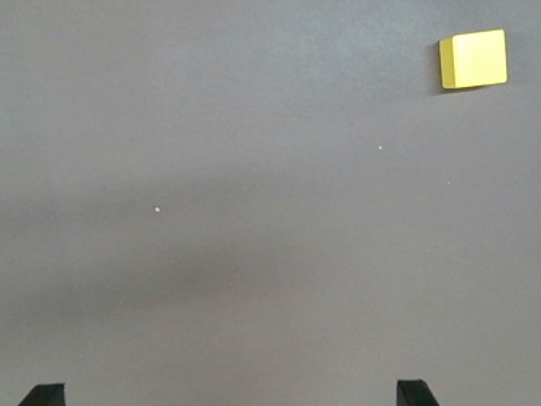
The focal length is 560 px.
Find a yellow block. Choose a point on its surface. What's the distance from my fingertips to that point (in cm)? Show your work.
Where the fingertips would meet: at (232, 392), depth: about 16.4 cm
Yellow block: at (473, 58), depth: about 52.9 cm
Ahead = object depth - fingertip depth = 52.9 - 16.4 = 36.5 cm
Right of the fingertips: about 20.4 cm
Down from the fingertips: about -18.2 cm
Straight-line distance = sqrt(ahead^2 + right^2 + down^2) = sqrt(36.5^2 + 20.4^2 + (-18.2)^2) = 45.6 cm
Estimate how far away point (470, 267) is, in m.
0.611
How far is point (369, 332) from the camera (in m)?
0.625
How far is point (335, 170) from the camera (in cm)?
59.7
